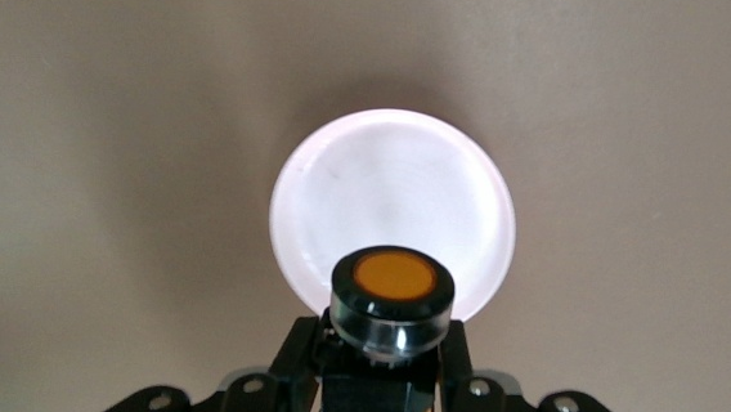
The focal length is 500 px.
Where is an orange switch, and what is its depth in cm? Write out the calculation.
Position in the image: (390, 303)
Opposite edges: (330, 295), (451, 315)
Size in the image = √((451 − 330)² + (315 − 295)²) = 123 px
True size ≈ 3.3 cm
Distance from the camera = focal length × true size ÷ size in the image = 500 × 3.3 ÷ 123 = 13.4 cm
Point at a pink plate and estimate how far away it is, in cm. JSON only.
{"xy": [393, 207], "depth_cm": 38.6}
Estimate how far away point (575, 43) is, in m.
0.35
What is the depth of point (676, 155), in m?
0.36
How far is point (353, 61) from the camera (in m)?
0.37
